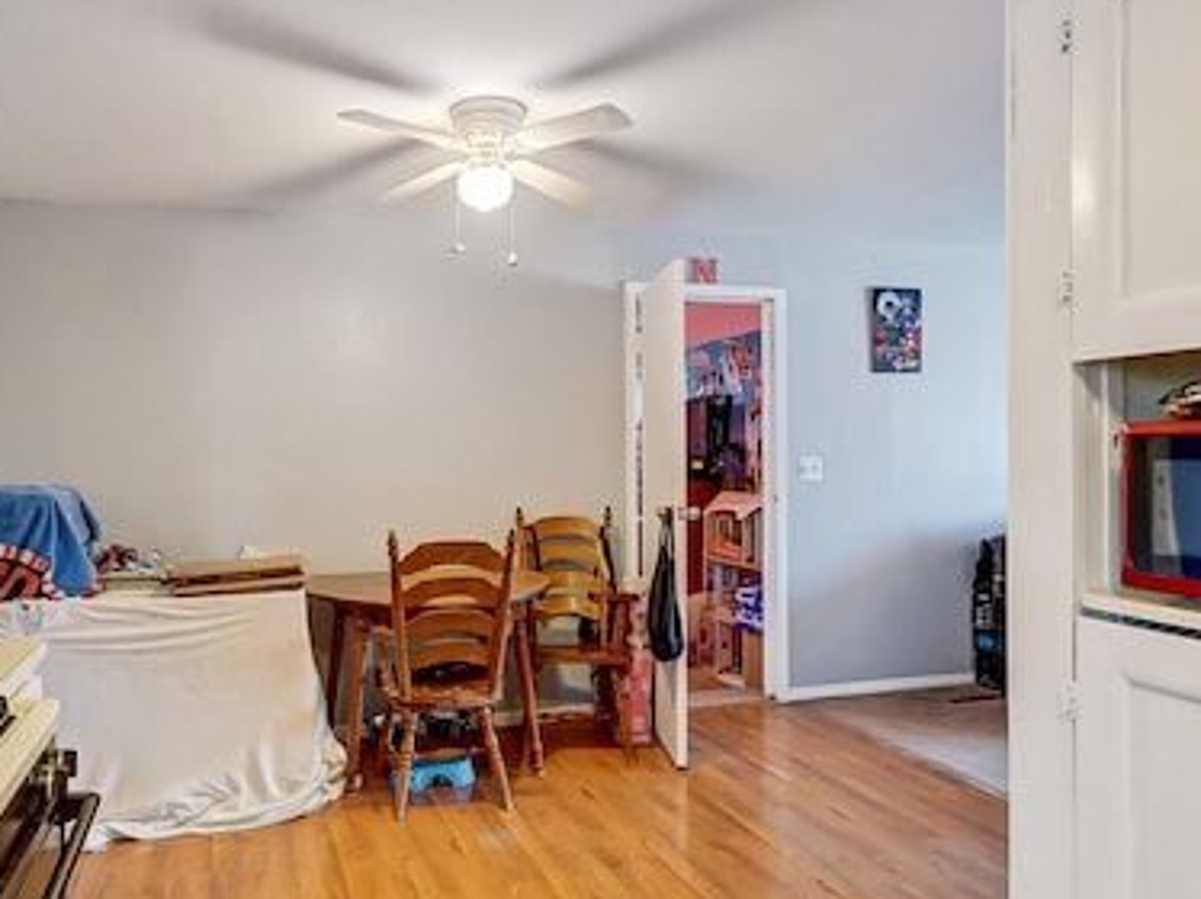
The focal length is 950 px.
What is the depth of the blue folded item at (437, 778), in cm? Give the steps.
Edge pixels: (407, 780), (477, 779)
Actual span ≈ 26.2 cm
Apparent span = √((477 - 407)² + (780 - 779)²) = 70 px
Distance from the camera = focal length · actual span / apparent span = 950 · 26.2 / 70 = 355.6 cm
